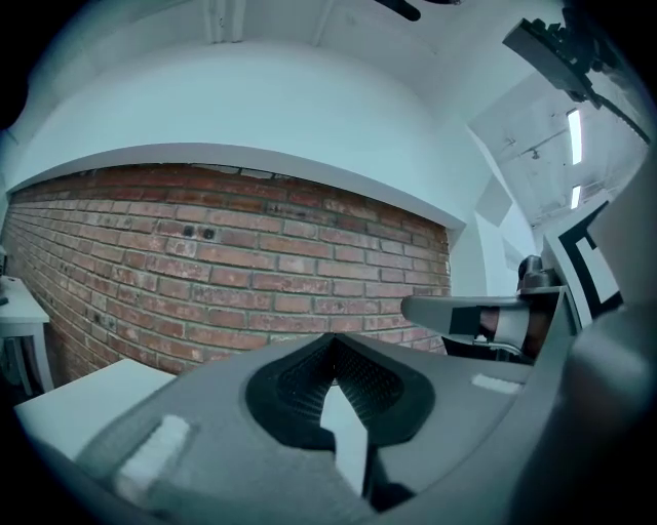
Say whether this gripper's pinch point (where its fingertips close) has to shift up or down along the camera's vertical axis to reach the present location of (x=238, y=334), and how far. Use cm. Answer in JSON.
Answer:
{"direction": "down", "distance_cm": 14.5}

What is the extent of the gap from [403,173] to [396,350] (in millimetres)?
593

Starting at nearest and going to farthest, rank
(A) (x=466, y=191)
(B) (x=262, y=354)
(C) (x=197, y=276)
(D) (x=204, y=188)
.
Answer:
(B) (x=262, y=354) < (C) (x=197, y=276) < (D) (x=204, y=188) < (A) (x=466, y=191)

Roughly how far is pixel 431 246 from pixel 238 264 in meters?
0.79

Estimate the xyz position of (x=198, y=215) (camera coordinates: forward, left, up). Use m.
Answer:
(0.371, 0.391, 0.136)

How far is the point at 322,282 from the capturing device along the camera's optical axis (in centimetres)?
46.4

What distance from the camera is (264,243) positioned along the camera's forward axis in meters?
0.43

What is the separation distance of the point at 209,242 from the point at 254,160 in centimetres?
26.6

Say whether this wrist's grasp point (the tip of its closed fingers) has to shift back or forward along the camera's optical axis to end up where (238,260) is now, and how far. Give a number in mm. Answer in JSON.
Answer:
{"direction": "forward", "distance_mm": 284}

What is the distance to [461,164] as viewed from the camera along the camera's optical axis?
594 mm

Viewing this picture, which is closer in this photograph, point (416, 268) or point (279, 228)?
point (279, 228)

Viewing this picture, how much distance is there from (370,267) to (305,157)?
0.40 m

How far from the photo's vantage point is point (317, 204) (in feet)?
1.65

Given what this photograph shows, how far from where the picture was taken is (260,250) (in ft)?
1.38

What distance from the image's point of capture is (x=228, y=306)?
1.195 ft

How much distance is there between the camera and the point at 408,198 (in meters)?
0.50

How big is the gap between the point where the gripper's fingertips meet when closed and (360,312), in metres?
0.40

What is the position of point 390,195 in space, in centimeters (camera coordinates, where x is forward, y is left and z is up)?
(50.2, -21.4, 23.4)

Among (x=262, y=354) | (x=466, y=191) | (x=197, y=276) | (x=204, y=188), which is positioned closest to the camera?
(x=262, y=354)

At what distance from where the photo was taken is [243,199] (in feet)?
1.40

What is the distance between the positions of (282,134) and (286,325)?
1.772ft

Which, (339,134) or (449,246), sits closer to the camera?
(339,134)

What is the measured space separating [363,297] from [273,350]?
0.45m

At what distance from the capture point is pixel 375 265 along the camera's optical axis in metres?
0.54

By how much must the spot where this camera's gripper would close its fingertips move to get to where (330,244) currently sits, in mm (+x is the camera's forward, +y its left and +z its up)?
(385, 8, 108)

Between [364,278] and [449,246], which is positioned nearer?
[364,278]

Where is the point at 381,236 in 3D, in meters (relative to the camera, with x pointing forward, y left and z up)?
(0.568, -0.195, 0.095)
